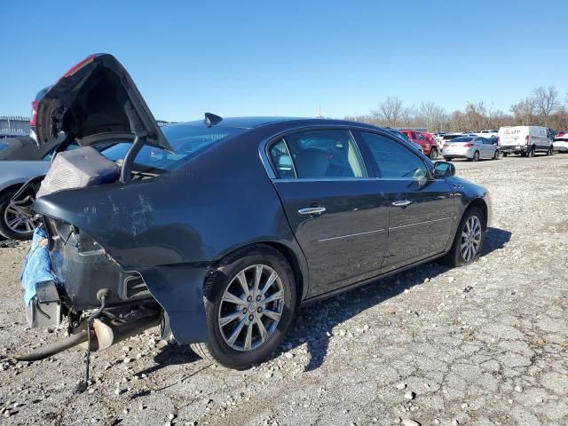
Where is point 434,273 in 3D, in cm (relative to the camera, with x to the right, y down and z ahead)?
(163, 66, 500)

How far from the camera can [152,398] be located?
273cm

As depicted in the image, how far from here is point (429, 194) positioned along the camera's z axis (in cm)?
446

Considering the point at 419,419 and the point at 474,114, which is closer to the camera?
the point at 419,419

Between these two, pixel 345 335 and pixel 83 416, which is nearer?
pixel 83 416

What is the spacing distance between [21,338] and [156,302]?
1.52m

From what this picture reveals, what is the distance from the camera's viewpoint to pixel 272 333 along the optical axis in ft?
10.3

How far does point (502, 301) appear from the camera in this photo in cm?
417

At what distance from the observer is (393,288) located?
4547 mm

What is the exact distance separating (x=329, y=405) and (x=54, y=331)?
2.28 meters

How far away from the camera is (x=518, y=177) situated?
48.6ft

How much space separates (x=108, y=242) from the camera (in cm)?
244

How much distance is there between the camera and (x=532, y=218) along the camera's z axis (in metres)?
7.81

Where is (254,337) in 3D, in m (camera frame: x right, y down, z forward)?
(-0.20, 0.83, 3.09)

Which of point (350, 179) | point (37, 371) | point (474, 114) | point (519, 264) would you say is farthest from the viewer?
point (474, 114)

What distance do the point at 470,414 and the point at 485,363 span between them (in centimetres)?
64

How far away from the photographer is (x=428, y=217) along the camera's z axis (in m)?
4.45

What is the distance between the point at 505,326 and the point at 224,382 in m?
2.27

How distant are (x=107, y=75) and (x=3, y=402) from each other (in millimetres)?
1980

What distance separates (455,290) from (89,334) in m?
3.33

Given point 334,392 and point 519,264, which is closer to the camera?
point 334,392

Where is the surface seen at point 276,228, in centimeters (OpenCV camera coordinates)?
(-5, 10, 306)

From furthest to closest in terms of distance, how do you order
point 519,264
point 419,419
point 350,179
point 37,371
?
point 519,264
point 350,179
point 37,371
point 419,419
